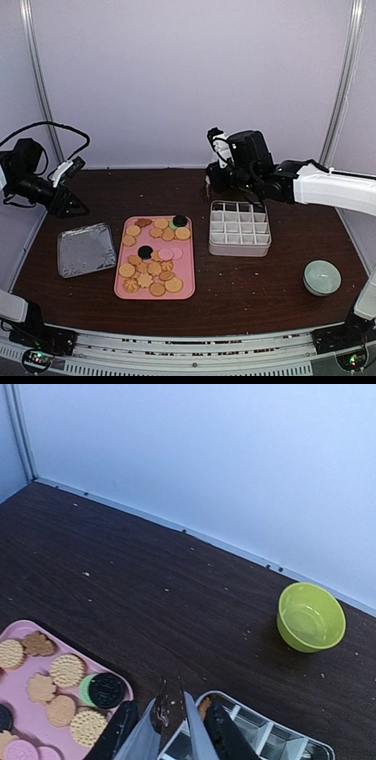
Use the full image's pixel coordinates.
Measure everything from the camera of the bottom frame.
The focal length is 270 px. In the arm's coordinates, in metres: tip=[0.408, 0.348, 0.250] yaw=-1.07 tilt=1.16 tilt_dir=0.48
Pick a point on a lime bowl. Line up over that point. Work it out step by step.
Lime bowl: pixel (311, 616)
Going straight down, the gripper lands at: (163, 748)
Gap right in the picture ≈ 0.238 m
Gap up in the picture ≈ 0.180 m
Picture right, in the arm's axes = (cos(yaw), sin(yaw)) = (cos(-1.07), sin(-1.07)) = (0.480, -0.877)
Picture up, in the arm's axes = (-sin(yaw), cos(yaw)) = (0.877, 0.480)
Move = gap right · picture right + gap up · picture up = 0.238 · (0.480, -0.877) + 0.180 · (0.877, 0.480) = (0.272, -0.122) m
Goal = tip + move = (0.408, 0.348) + (0.272, -0.122) = (0.680, 0.226) m
Length of the move = √(0.272² + (-0.122)²) = 0.298 m
Lined up before the move (within 0.02 m)? 0.298 ≥ 0.02, so no
